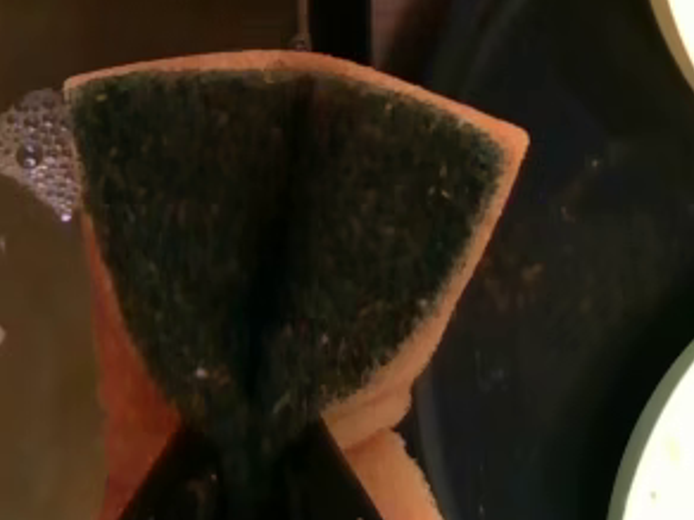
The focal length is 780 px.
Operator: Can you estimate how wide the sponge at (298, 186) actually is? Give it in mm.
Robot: 42 mm
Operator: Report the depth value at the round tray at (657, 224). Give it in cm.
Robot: 21.9 cm
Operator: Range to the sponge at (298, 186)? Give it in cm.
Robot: 8.6 cm
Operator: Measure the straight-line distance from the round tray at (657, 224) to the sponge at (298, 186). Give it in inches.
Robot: 6.8 in
